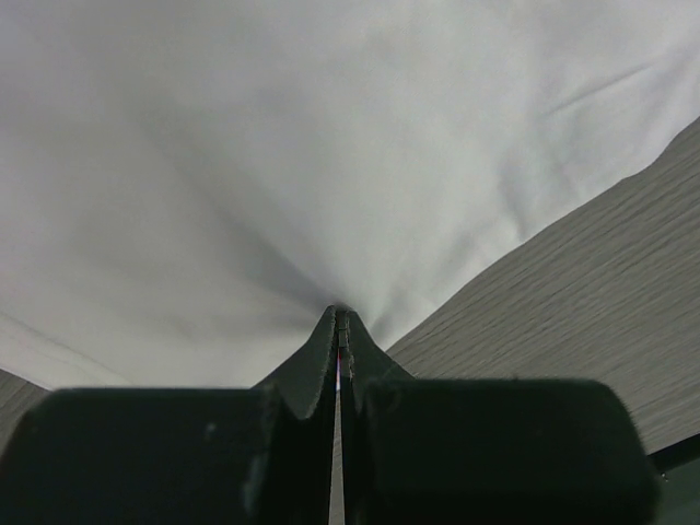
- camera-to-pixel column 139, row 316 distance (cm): 14.6
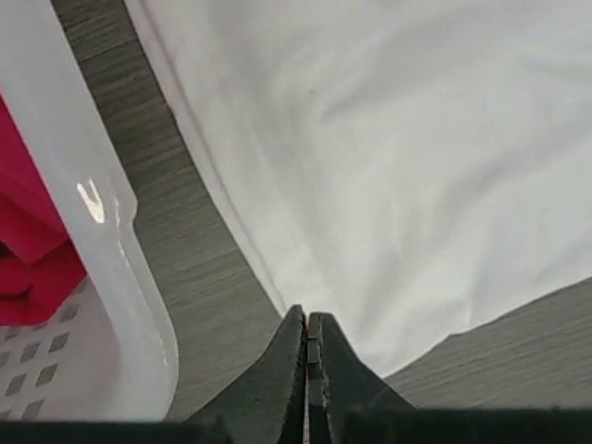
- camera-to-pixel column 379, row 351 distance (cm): 25.9
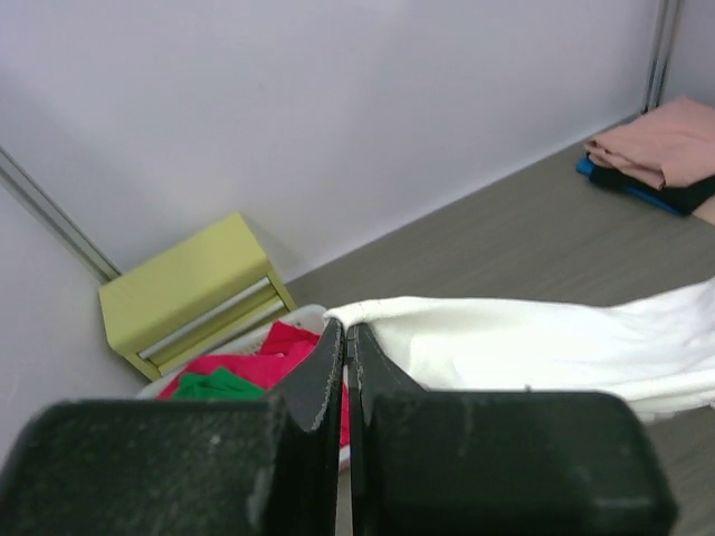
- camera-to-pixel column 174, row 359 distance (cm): 74.8
